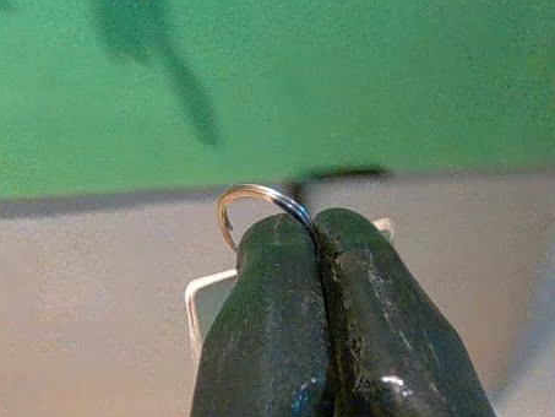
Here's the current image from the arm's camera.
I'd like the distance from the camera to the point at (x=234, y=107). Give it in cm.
~43.3 cm

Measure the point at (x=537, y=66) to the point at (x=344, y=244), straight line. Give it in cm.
~43.5 cm

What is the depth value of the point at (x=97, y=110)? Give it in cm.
~42.6 cm

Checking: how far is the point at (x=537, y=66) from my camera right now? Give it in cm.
~43.2 cm

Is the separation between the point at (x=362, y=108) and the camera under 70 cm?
Yes

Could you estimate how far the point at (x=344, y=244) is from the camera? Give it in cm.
~7.9 cm

